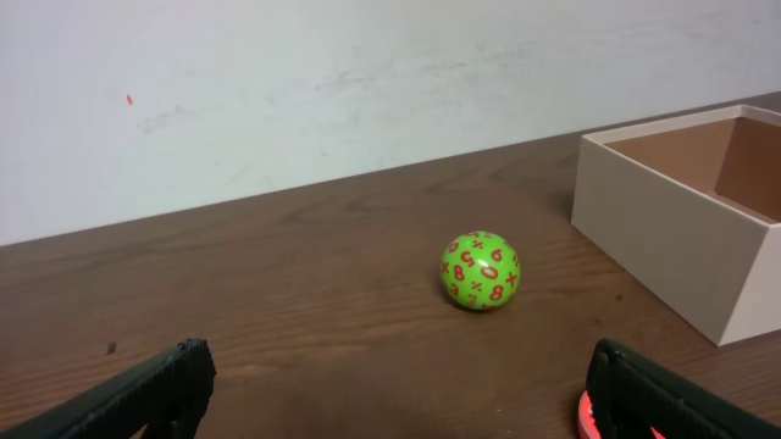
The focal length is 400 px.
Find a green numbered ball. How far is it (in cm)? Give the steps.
Location: (481, 271)
Edge pixels: (441, 280), (518, 261)
Apparent size = sqrt((518 - 441)^2 + (280 - 261)^2) = 79 px
Actual size ≈ 6.4 cm
Distance from the camera = focal length * actual size / apparent size = 400 * 6.4 / 79 = 32.4 cm
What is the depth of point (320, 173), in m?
0.608
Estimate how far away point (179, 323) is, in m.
0.376
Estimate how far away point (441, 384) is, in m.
0.285
